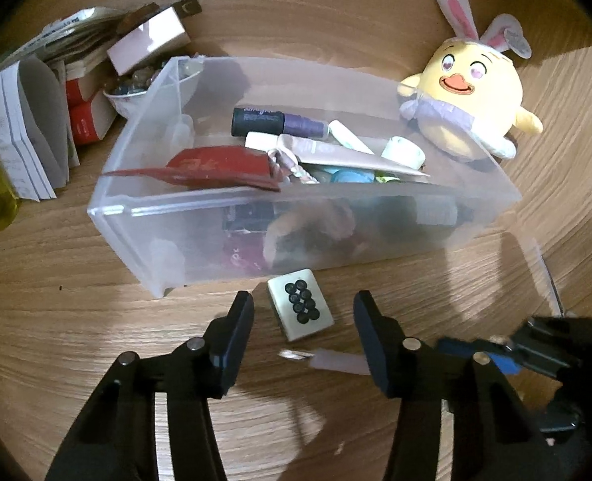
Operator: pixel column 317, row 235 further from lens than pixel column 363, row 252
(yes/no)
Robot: no
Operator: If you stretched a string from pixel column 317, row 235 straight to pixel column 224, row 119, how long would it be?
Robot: about 15.8 centimetres
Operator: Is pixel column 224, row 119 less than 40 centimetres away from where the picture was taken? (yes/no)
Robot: yes
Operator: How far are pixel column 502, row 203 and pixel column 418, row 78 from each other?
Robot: about 26.0 centimetres
